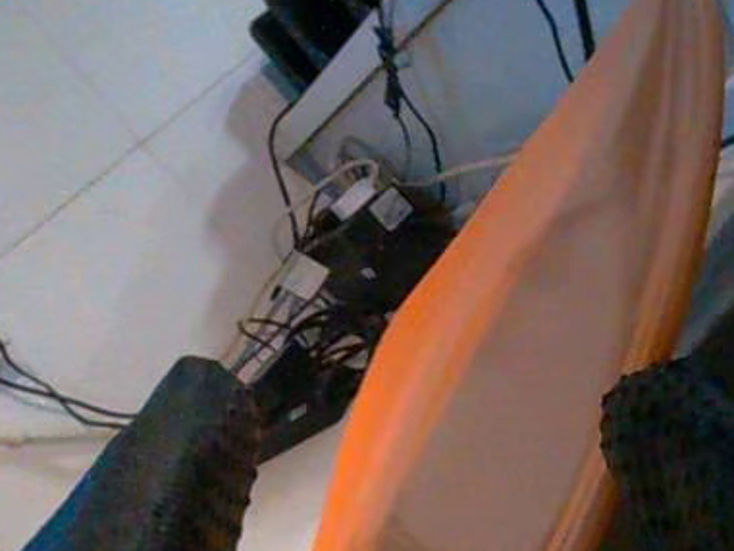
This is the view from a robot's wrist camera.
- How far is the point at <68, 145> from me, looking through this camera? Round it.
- 93 centimeters
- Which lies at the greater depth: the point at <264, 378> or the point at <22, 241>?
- The point at <22, 241>
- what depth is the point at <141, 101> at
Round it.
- 96 centimeters
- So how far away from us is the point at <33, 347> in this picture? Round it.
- 88 centimeters
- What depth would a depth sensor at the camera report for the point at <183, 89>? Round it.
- 98 centimeters
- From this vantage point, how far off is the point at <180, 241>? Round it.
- 96 centimeters
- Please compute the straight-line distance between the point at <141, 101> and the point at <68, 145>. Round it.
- 10 centimeters
